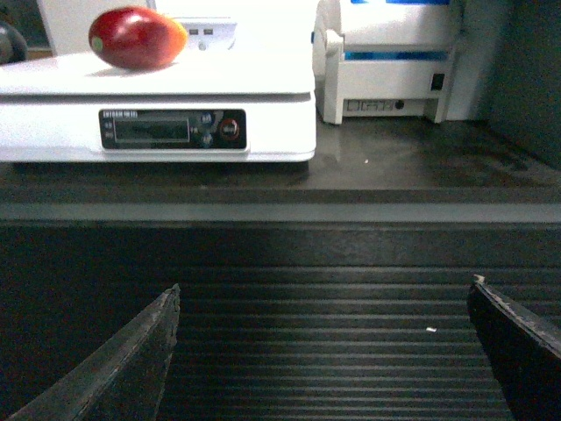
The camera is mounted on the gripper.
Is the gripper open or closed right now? The gripper is open, with its two fingers spread wide apart.
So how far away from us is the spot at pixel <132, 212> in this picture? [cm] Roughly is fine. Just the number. 33
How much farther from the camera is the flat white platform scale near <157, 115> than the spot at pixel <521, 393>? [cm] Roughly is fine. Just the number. 23
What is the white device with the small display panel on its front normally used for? Weighing things
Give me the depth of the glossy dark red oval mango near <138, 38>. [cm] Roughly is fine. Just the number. 33
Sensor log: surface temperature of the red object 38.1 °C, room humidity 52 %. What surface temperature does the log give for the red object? 38.1 °C
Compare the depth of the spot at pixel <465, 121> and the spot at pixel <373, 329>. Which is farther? spot at pixel <465, 121>
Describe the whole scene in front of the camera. A shiny red, rounded fruit-like object rests on a white platform with a dark display panel on its front. To the right is a piece of white equipment, and a dark, ridged surface fills the foreground. Two dark gripper fingers reach in from the lower left and lower right.
